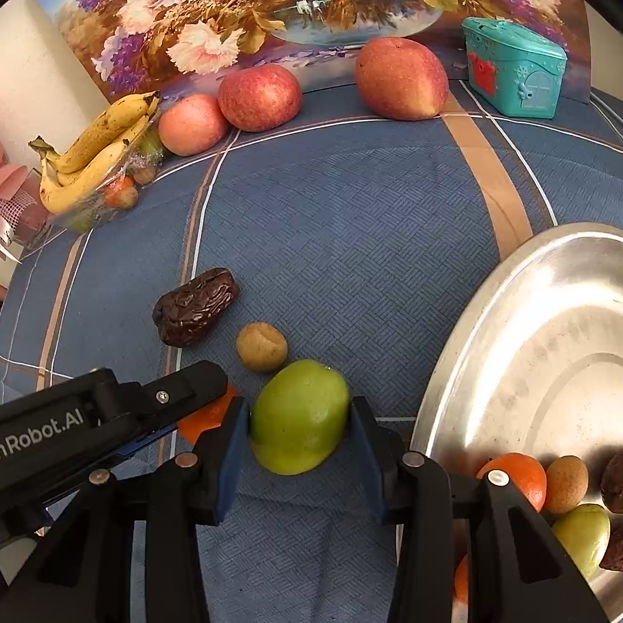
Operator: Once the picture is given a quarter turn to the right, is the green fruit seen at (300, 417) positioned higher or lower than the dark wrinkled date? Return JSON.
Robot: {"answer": "lower"}
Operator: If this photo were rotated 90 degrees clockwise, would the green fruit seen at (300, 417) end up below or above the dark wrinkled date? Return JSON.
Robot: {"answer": "below"}
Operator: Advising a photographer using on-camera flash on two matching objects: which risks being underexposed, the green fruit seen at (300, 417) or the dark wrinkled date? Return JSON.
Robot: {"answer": "the dark wrinkled date"}
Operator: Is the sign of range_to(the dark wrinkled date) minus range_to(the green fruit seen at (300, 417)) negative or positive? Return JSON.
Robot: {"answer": "positive"}
